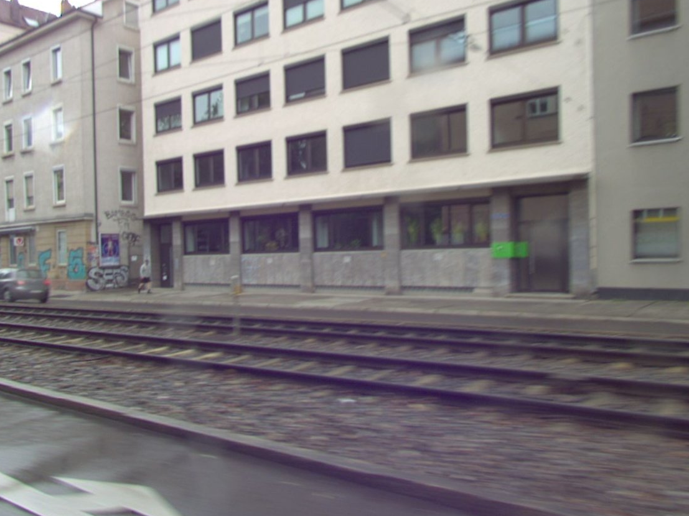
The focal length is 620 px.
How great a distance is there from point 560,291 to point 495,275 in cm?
203

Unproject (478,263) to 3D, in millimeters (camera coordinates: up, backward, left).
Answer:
(-188, -21515, -4474)

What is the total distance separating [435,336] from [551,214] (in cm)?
1585

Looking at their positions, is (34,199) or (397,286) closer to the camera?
(397,286)

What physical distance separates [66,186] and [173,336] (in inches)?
1018

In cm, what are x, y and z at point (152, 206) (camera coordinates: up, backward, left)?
(266, -3177, 1007)

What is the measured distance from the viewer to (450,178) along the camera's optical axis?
22.1 metres

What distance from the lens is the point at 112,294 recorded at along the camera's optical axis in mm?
29833

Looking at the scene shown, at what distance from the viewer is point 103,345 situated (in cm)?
1118

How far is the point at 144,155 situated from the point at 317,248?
41.0ft

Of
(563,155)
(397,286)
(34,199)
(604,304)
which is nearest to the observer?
(604,304)

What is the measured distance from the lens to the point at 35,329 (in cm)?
1342

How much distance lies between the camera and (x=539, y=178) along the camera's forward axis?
19.8m

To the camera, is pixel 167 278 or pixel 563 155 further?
pixel 167 278

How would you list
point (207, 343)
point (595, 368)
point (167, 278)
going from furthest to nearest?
point (167, 278) → point (207, 343) → point (595, 368)

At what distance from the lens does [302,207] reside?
25.7 metres

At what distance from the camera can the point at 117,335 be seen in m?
11.8

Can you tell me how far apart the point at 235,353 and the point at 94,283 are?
25618mm

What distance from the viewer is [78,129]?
106ft

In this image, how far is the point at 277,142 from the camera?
87.4ft

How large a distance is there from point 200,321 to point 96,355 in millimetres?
5644

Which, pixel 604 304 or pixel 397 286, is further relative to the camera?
pixel 397 286

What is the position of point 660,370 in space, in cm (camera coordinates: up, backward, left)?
(-136, -817, -391)
